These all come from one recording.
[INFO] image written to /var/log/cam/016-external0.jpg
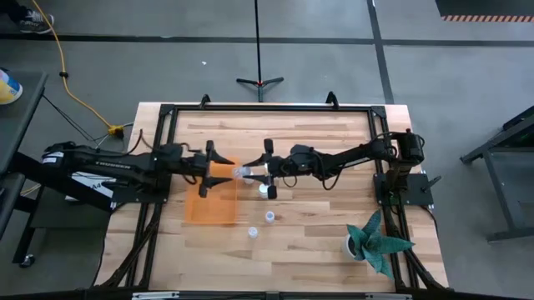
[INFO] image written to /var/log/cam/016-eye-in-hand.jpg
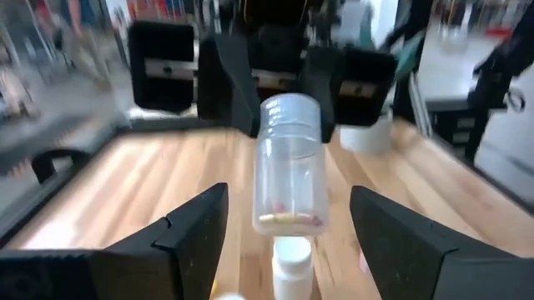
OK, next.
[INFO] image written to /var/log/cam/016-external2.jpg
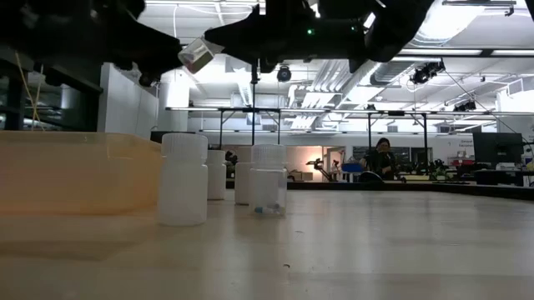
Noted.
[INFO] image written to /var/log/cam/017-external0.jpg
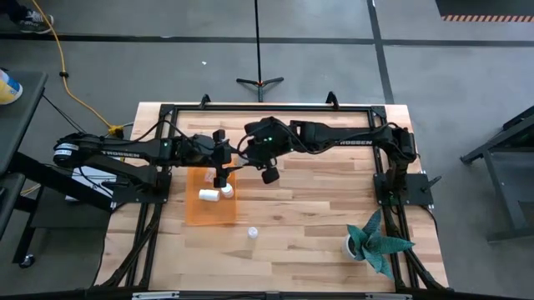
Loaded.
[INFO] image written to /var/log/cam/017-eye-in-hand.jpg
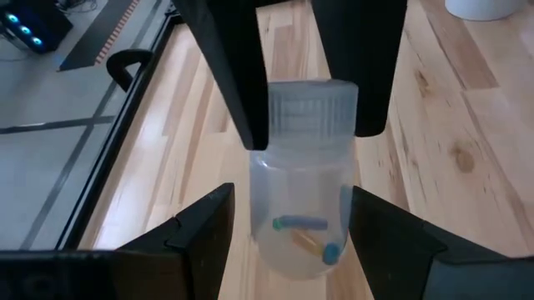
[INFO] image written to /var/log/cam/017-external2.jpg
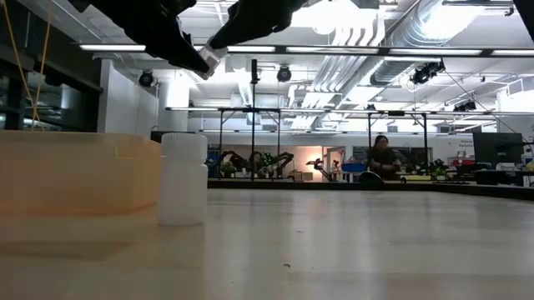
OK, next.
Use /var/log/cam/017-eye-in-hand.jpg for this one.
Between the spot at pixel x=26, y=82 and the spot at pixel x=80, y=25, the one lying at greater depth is the spot at pixel x=80, y=25.
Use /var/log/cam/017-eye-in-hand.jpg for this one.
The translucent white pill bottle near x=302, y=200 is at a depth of 3 inches.
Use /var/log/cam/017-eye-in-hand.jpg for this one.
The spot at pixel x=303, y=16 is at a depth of 21 inches.
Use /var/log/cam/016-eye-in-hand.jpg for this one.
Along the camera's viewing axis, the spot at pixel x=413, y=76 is 25 inches out.
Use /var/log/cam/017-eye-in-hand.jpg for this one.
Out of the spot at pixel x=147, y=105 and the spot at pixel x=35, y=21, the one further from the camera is the spot at pixel x=35, y=21.
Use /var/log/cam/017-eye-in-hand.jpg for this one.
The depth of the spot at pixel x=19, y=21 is 112 inches.
